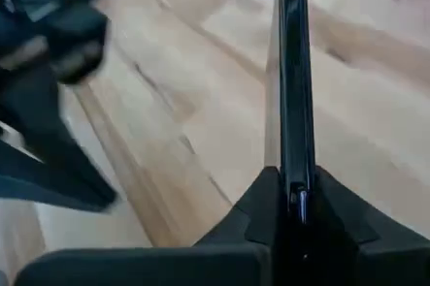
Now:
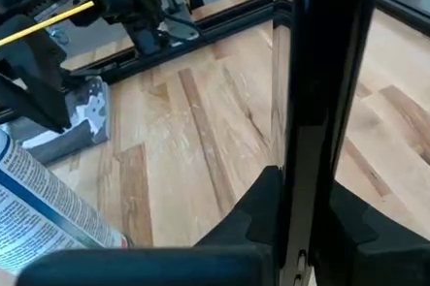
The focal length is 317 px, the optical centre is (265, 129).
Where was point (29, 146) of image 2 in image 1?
out of view
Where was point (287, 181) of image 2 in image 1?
on the gripper
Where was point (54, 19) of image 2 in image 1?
moved
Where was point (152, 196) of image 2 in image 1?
hidden
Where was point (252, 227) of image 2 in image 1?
on the gripper
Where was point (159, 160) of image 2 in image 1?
hidden
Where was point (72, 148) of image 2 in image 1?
out of view
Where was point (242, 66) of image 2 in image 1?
[120, 20]
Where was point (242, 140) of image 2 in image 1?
[132, 95]
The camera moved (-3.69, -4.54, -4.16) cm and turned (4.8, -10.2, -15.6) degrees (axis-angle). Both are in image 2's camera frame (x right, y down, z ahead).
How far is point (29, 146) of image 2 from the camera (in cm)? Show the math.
In image 1: out of view, so can't triangulate
Depth by eye: about 45.8 cm
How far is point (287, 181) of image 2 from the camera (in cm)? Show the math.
In image 1: it moves with the camera, so can't triangulate
Depth by eye: about 6.7 cm
